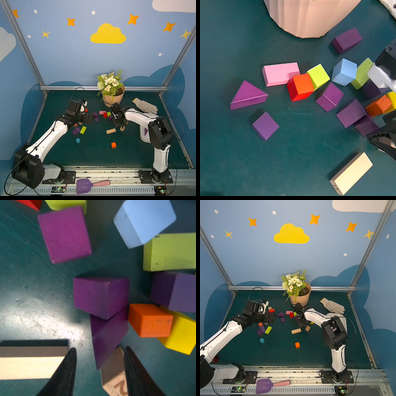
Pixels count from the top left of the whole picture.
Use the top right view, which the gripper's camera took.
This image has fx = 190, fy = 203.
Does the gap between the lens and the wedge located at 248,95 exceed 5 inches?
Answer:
Yes
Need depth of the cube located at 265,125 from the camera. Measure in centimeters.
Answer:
About 27.1 centimeters
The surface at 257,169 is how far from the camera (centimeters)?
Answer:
About 26.1 centimeters
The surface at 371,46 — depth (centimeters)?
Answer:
About 43.1 centimeters
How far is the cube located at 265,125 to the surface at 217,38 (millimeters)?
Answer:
About 159 millimeters
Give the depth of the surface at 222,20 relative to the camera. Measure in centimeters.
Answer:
About 31.7 centimeters
